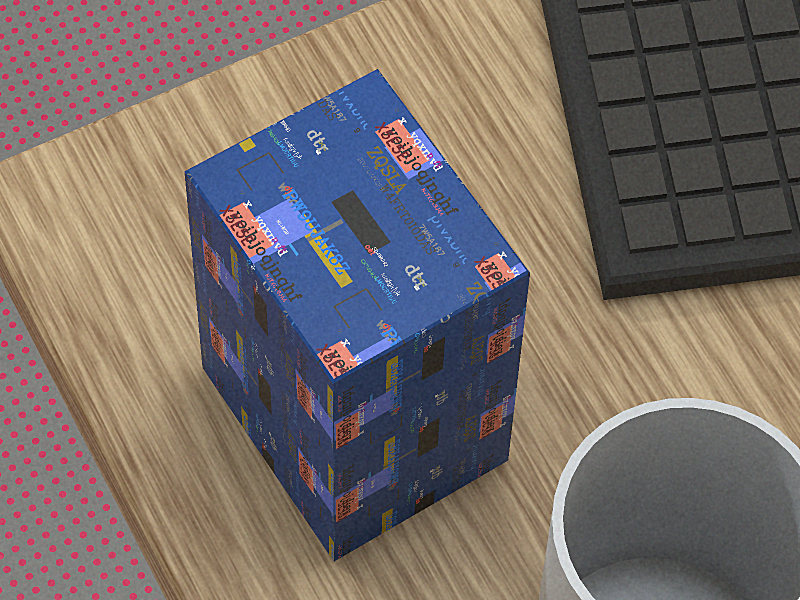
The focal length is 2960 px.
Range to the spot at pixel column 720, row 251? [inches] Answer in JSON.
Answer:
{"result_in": 38.2}
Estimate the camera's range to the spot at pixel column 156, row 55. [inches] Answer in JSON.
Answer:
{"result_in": 75.9}
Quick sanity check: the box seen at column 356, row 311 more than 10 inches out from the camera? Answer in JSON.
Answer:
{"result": true}
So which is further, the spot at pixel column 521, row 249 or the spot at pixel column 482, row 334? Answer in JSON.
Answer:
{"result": "spot at pixel column 521, row 249"}
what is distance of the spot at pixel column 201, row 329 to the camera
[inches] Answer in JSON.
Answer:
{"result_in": 36.8}
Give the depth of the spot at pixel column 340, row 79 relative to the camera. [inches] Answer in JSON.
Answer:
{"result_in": 40.0}
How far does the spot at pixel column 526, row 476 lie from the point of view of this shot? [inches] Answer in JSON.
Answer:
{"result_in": 37.3}
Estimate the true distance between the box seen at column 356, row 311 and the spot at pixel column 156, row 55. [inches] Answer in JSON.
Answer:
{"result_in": 44.1}
